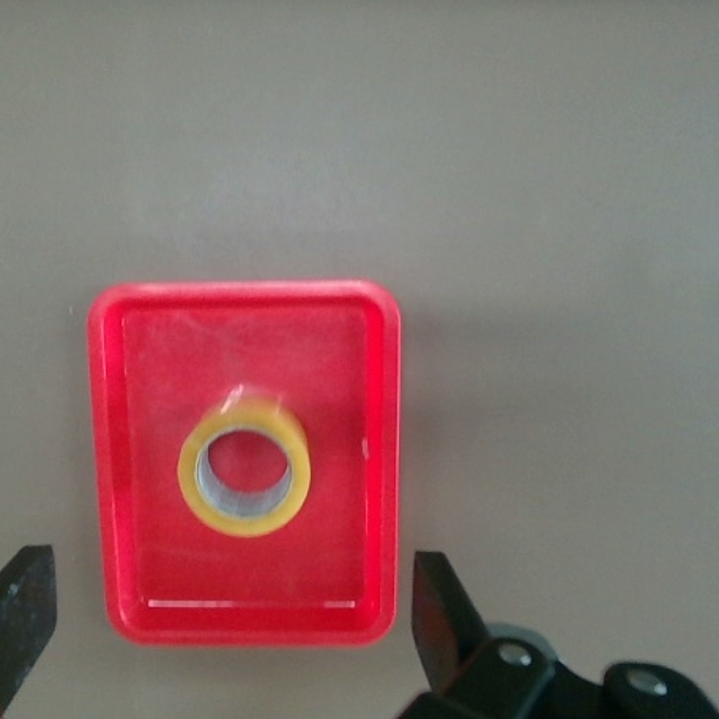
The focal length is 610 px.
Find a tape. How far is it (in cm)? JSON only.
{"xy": [245, 470], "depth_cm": 56.5}
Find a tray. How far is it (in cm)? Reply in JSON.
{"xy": [245, 612], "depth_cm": 57.7}
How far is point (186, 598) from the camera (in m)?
0.586
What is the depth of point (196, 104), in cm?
51.8
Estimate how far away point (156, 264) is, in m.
0.539
